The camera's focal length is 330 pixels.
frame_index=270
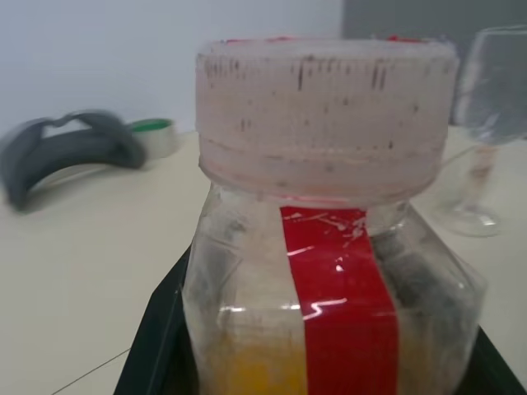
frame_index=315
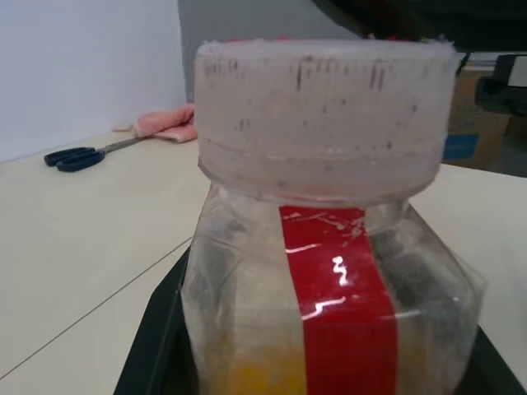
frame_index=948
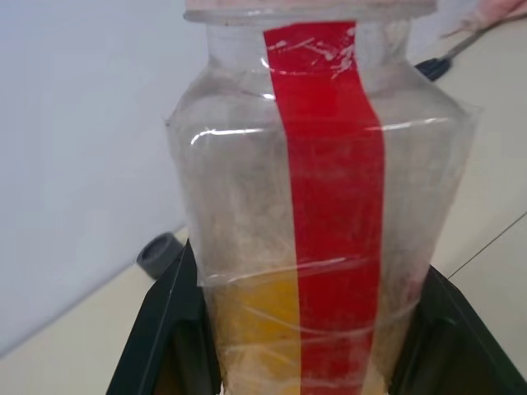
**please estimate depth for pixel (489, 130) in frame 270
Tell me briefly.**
It's 0.271 m away.

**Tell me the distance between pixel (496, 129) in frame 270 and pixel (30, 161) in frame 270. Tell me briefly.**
0.474 m or so.

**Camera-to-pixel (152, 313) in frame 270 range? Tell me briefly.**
0.064 m or so.

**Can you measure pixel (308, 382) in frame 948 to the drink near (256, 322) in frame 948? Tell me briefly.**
I'd say 0.016 m.

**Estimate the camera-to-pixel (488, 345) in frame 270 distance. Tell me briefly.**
Close to 0.063 m.

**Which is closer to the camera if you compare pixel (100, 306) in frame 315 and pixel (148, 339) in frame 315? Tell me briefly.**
The closer one is pixel (148, 339) in frame 315.

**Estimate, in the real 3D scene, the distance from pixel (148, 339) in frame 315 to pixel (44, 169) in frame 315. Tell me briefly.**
Close to 0.526 m.

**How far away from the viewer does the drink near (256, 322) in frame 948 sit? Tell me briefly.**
Somewhere near 0.059 m.

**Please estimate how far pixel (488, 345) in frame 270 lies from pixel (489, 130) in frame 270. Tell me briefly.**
Close to 0.269 m.

